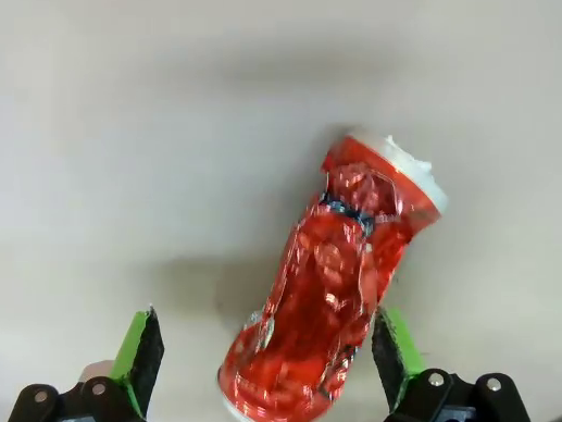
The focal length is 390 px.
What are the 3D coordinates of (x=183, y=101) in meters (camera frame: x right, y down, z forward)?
(-0.045, -0.051, 0.174)

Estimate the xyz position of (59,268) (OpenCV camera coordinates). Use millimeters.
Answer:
(-123, 32, 193)

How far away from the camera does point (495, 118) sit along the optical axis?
0.171 metres

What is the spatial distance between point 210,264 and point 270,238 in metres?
0.032

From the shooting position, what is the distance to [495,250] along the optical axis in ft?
0.604

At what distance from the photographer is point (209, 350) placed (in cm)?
20.0

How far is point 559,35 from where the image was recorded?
159 mm

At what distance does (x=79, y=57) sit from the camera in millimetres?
170

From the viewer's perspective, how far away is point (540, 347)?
0.641ft

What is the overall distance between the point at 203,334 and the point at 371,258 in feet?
0.338

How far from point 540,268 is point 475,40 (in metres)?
0.126

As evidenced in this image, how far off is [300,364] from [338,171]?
0.076 m

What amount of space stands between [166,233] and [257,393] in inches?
3.45

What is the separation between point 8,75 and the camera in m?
0.171

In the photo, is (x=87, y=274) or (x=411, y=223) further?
(x=87, y=274)

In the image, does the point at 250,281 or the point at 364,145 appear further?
the point at 250,281

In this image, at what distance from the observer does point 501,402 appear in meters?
0.082

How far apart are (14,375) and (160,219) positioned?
0.557ft

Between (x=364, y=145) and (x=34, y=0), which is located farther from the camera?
(x=34, y=0)

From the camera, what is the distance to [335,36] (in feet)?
0.546

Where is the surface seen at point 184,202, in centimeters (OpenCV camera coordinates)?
(-4.6, -0.4, 18.4)

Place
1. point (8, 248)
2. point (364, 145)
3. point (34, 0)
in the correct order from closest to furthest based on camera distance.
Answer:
point (364, 145) → point (34, 0) → point (8, 248)

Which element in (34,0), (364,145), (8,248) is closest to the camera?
(364,145)
